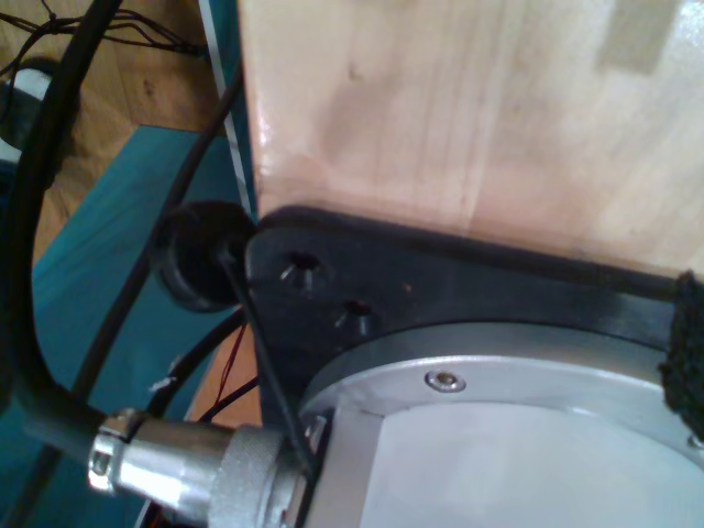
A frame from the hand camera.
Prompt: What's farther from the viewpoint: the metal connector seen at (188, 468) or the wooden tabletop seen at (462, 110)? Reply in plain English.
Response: That would be the metal connector.

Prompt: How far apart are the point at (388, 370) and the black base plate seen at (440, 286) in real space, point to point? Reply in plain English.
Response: Around 0.9 in, point to point.

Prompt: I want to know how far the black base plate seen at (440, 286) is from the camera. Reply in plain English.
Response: About 5.1 in.

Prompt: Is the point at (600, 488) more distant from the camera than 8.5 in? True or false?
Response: False.

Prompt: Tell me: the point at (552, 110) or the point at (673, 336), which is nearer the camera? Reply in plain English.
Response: The nearer one is the point at (552, 110).

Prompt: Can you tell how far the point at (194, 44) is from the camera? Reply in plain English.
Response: Estimated at 39.7 in.

